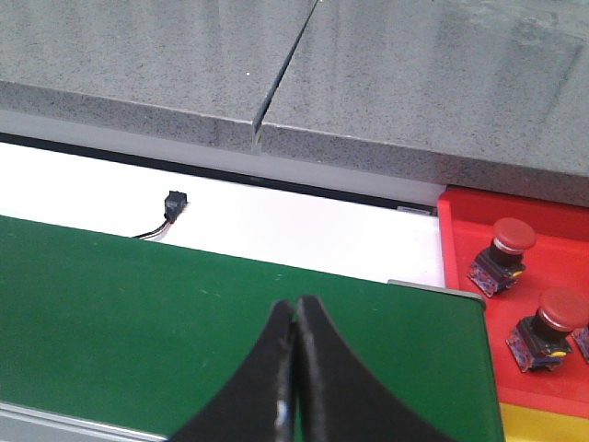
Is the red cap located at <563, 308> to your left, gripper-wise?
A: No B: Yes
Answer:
A
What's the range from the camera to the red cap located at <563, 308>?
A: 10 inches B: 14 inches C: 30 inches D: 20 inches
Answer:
B
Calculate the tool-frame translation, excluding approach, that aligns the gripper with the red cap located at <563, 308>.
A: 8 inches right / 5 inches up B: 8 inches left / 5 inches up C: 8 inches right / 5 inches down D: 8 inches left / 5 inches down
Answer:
C
